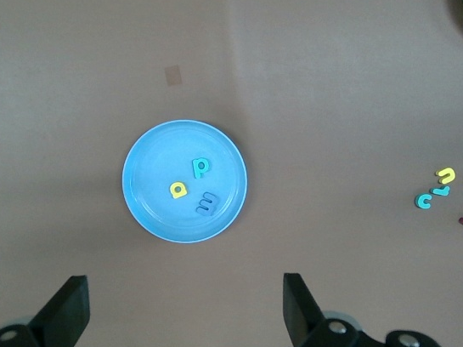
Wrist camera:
**Would you mind estimating how wide the blue plate near column 146, row 203 is, in mm?**
approximately 200 mm

